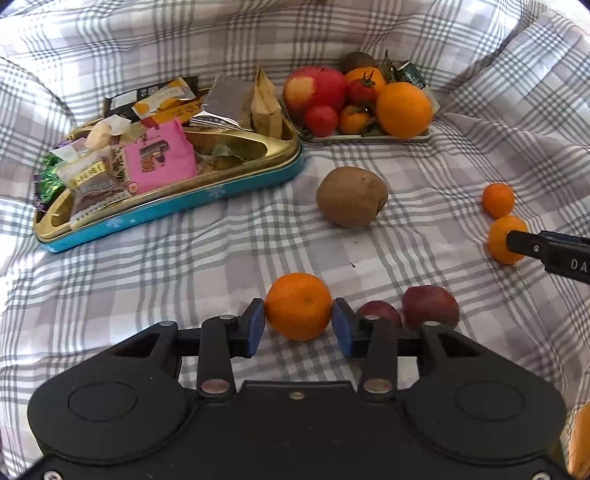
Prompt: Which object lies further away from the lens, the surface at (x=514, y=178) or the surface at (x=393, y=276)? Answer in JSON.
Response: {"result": "surface at (x=514, y=178)"}

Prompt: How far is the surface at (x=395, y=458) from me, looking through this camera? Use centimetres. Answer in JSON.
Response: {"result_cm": 3.7}

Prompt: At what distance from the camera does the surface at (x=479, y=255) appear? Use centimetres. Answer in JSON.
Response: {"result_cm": 21.5}

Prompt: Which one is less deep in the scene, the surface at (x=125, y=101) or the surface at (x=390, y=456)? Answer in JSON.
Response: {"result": "surface at (x=390, y=456)"}

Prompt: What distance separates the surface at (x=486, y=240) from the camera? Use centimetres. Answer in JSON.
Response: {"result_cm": 22.4}

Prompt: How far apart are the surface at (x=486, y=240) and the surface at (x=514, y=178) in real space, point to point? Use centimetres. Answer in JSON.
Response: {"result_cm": 15.9}

